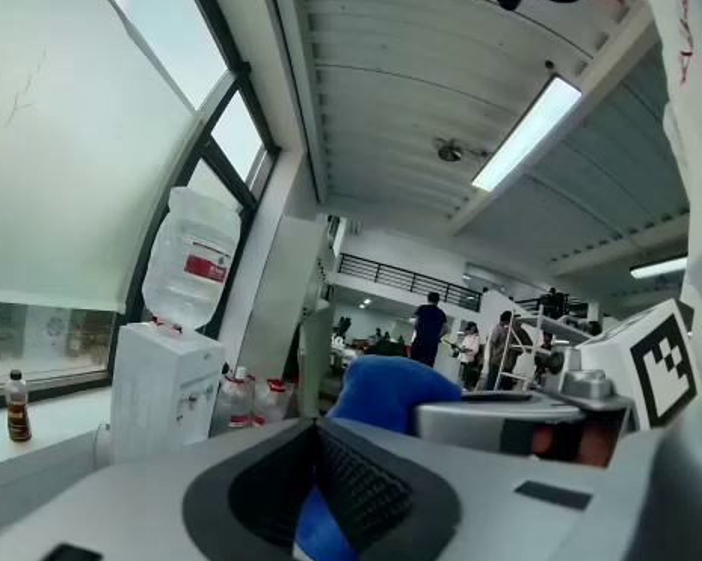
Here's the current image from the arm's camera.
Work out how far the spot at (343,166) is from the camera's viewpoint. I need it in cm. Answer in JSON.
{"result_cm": 274.4}
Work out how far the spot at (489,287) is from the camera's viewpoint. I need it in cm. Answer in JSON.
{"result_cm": 519.9}
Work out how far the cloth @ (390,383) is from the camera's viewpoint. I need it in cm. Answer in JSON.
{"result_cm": 13.0}
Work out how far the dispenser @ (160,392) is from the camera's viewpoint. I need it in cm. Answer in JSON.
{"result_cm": 47.8}
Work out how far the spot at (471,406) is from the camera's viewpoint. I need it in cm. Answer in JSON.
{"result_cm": 11.7}
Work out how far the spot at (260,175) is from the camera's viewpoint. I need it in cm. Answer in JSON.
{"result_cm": 206.7}
